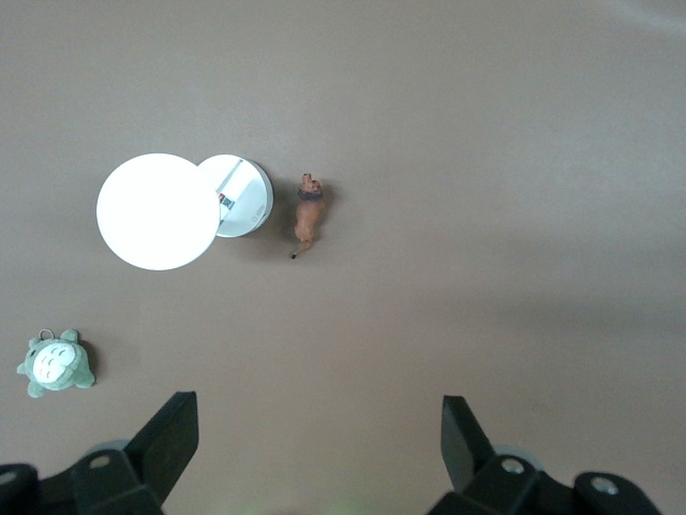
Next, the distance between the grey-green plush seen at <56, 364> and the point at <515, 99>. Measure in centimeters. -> 78.1 cm
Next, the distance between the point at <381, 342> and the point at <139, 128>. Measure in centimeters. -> 48.9 cm
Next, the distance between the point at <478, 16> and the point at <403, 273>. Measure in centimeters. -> 37.0 cm
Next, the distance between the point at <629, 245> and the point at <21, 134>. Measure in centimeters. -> 92.6 cm
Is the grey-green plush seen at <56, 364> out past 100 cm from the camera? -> No
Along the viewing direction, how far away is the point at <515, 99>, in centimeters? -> 57.8 cm
